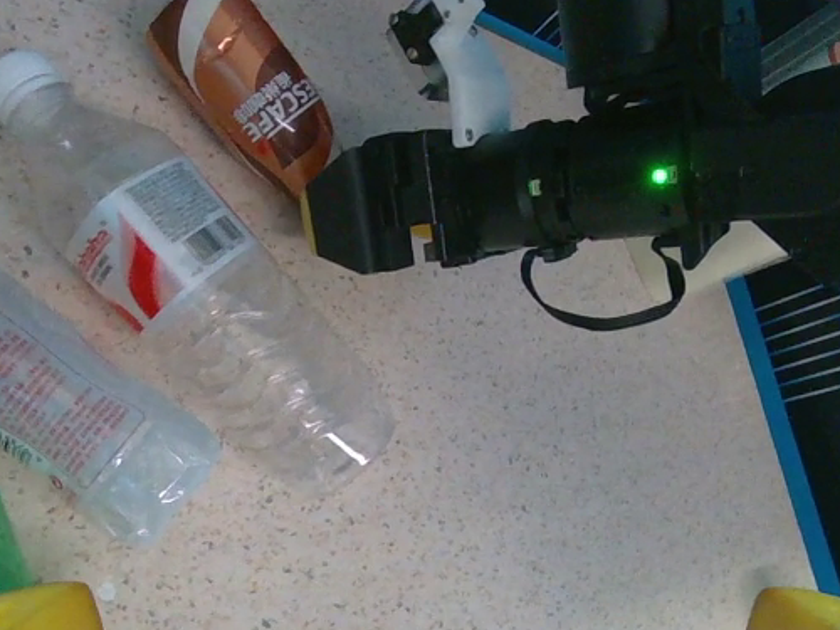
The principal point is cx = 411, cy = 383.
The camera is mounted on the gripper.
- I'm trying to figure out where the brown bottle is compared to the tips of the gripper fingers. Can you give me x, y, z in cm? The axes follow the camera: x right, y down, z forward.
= -9.8, -20.0, 22.1
